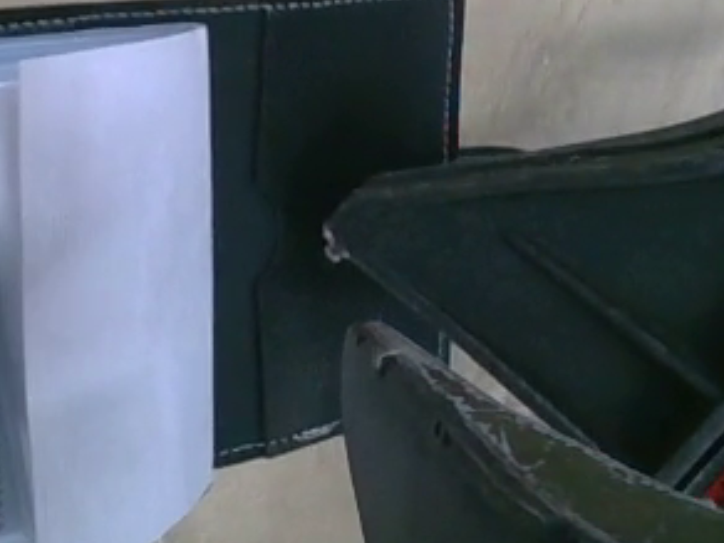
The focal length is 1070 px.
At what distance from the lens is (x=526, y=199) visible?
0.702ft

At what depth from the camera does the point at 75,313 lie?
0.590ft

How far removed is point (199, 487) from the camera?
0.219 meters

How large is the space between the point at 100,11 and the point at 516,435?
0.125m

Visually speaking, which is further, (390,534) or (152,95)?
(152,95)

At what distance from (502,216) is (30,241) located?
9.2cm

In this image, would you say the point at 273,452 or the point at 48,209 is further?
the point at 273,452

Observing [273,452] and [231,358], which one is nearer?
[231,358]

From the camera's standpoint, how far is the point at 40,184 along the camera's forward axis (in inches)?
6.72

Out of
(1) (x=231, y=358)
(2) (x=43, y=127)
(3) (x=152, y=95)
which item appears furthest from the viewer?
(1) (x=231, y=358)

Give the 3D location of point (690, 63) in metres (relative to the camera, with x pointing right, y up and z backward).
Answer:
(0.093, 0.062, -0.331)

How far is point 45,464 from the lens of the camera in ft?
0.576

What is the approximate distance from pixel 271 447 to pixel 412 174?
2.84 inches

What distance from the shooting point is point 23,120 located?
0.165 metres

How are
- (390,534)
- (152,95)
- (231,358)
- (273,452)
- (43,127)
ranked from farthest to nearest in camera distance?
1. (273,452)
2. (231,358)
3. (152,95)
4. (43,127)
5. (390,534)

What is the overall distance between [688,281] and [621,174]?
0.023m

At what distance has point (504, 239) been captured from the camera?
21.6 centimetres

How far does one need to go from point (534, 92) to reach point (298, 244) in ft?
0.283

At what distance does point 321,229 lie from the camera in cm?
24.1

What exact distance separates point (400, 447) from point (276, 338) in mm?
118

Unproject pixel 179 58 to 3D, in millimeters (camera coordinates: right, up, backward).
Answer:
(-34, 40, -194)

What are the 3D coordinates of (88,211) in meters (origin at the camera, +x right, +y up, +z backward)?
(-0.048, 0.010, -0.180)

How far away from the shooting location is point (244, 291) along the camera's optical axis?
0.229m
